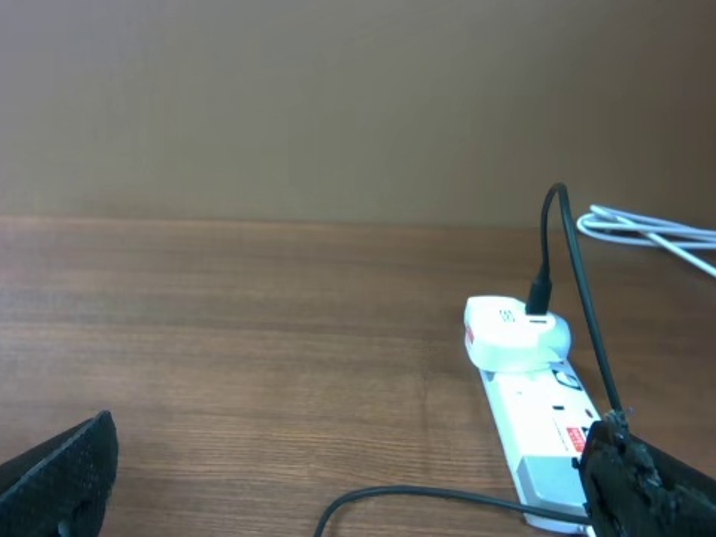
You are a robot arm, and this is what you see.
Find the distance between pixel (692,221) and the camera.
roughly 64 centimeters
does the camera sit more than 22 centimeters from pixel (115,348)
yes
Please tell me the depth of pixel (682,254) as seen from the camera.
roughly 58 centimeters
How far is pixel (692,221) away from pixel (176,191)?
roughly 68 centimeters
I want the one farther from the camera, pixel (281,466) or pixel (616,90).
pixel (616,90)
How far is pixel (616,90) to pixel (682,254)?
roughly 21 centimeters
